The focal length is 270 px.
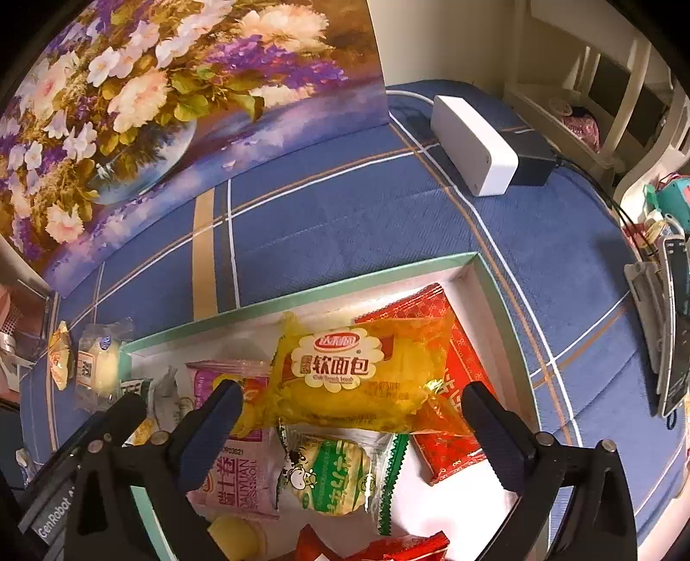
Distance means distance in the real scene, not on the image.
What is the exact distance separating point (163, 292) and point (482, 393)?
269mm

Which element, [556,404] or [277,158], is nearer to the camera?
[556,404]

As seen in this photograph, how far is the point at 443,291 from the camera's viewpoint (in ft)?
0.545

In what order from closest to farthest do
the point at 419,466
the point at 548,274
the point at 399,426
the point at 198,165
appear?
the point at 399,426, the point at 419,466, the point at 548,274, the point at 198,165

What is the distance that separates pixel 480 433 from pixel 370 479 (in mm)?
70

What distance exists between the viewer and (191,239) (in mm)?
231

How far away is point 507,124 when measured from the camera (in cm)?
23.5

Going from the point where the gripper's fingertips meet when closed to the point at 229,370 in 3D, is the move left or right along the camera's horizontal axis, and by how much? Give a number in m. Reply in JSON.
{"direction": "left", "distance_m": 0.074}

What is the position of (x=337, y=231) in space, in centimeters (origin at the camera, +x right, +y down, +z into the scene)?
(-0.9, -5.7, 20.4)

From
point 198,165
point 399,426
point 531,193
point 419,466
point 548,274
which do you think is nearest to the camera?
point 399,426

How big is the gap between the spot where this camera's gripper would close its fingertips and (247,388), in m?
0.063

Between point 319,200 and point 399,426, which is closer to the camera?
point 399,426

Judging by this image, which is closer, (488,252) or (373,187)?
(488,252)

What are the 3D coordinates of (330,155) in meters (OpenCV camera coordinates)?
(-0.018, -0.152, 0.241)

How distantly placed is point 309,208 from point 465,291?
144mm

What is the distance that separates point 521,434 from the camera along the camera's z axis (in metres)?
0.063

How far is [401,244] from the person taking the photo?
19.1cm

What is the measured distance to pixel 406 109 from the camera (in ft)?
0.840

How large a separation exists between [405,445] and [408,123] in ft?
1.015

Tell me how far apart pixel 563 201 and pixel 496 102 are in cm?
20.6

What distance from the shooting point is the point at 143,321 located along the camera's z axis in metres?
0.207

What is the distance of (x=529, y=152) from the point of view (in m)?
0.166

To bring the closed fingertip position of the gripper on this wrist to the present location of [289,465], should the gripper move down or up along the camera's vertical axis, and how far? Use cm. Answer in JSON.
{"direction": "down", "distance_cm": 5.3}

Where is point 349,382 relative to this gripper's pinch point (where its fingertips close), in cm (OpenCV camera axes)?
(-0.1, -0.3, -1.8)

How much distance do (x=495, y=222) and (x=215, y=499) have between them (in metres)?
0.279

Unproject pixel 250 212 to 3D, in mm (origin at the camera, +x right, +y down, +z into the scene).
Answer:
(-93, -86, 228)

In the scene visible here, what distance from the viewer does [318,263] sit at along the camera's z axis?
0.643 feet
